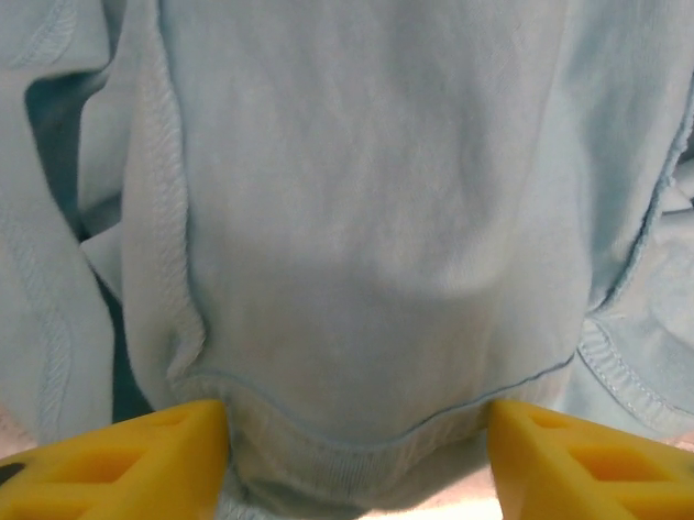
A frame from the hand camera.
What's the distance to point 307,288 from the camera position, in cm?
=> 8.1 cm
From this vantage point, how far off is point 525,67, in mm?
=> 77 mm
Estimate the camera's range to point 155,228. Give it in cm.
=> 8.6 cm
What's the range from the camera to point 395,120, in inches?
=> 3.1 in
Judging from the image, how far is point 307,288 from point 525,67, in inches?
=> 2.2 in
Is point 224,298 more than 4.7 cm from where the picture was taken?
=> Yes
